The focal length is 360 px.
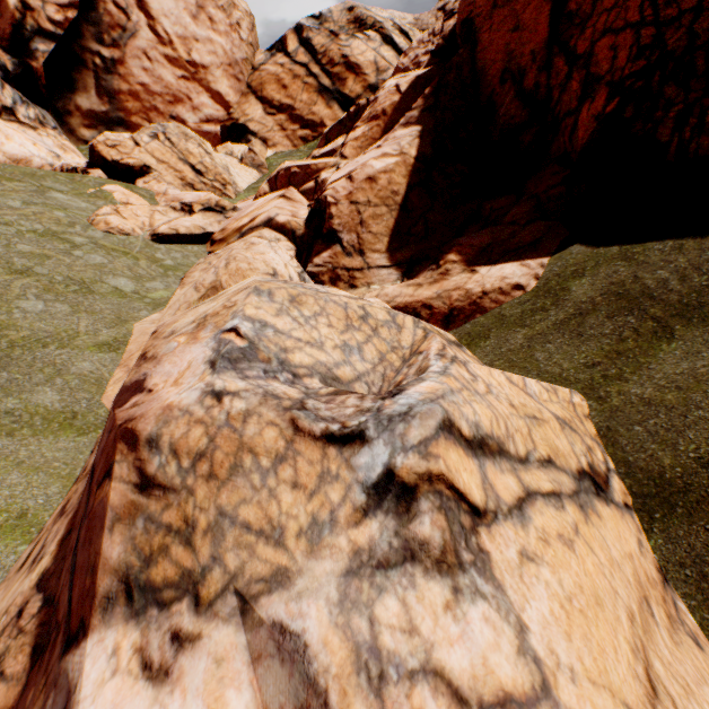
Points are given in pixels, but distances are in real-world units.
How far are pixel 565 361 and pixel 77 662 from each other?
10.5 meters

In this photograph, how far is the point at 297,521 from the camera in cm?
336

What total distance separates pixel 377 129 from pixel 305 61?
81.5 feet

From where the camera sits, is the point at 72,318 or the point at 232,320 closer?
the point at 232,320

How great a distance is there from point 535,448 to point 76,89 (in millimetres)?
41473

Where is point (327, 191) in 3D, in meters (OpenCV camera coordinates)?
(-1.16, -7.15, 15.78)

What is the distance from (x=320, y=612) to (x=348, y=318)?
4158 mm

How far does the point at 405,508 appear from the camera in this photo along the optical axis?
10.9 ft

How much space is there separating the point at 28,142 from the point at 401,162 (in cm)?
2546

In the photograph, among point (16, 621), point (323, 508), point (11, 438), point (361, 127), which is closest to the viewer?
point (323, 508)

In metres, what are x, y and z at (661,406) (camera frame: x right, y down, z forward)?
(6.55, 1.12, 7.69)

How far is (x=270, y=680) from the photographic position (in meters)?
2.66

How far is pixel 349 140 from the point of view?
69.2 feet

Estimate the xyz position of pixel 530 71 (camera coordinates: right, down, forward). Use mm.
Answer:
(7427, -11973, 15152)

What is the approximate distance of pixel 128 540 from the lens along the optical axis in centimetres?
354

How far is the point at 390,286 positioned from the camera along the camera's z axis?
13.7 meters

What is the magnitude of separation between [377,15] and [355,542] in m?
54.3

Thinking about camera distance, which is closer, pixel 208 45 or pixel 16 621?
pixel 16 621

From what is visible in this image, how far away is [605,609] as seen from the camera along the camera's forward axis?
3803 mm

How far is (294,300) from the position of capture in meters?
5.82

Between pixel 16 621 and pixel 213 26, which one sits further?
pixel 213 26

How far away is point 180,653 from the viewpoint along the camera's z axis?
285cm

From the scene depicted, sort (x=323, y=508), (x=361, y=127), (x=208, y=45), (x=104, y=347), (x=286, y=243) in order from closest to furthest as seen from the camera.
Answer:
(x=323, y=508) → (x=104, y=347) → (x=286, y=243) → (x=361, y=127) → (x=208, y=45)
